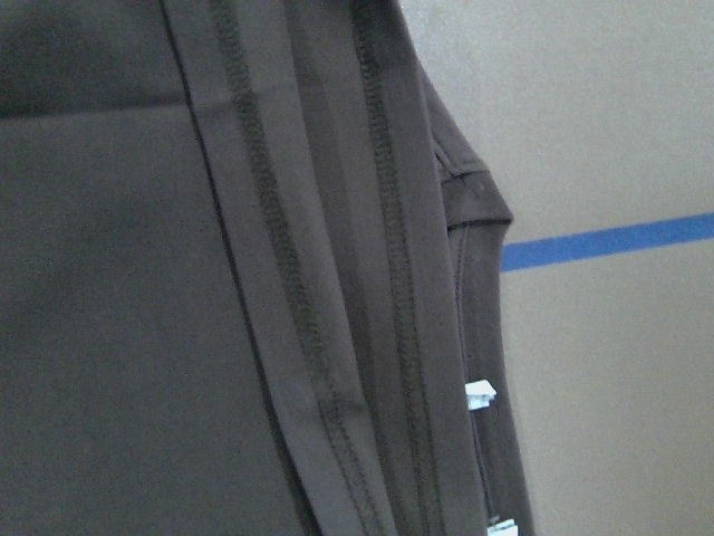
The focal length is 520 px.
The white neck tag at (x=481, y=392) — depth?
18.6 centimeters
What is the Euclidean distance between pixel (x=608, y=412) and the white neck tag at (x=481, y=392)?
5.2 centimeters
is pixel (x=307, y=66) further away than 8 centimeters from cam
Yes
8 centimeters — is pixel (x=608, y=412) closer than that to the camera?
No
Determine the distance from pixel (x=126, y=465) to pixel (x=307, y=66).
14.7 centimeters
does pixel (x=570, y=442) exceed 30 centimeters in distance from the camera
No
